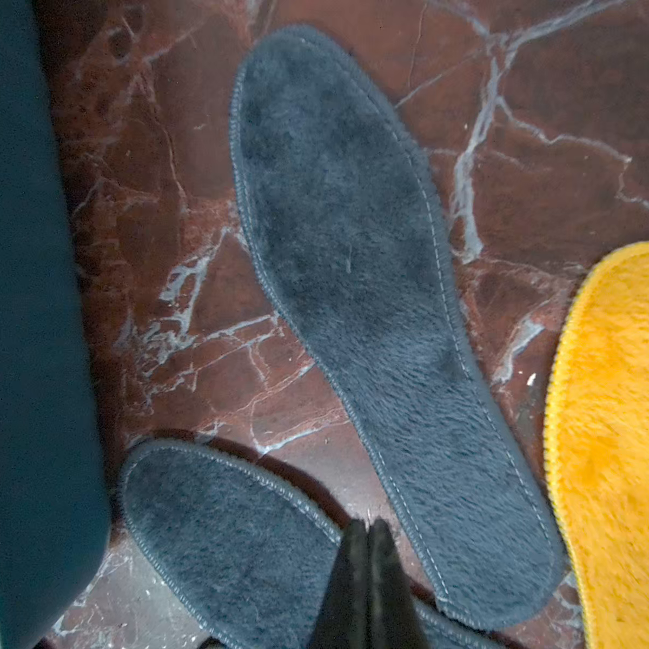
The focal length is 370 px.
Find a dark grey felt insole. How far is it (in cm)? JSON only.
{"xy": [240, 544], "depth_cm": 17.2}
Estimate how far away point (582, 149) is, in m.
0.149
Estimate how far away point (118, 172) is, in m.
0.165
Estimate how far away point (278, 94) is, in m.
0.152
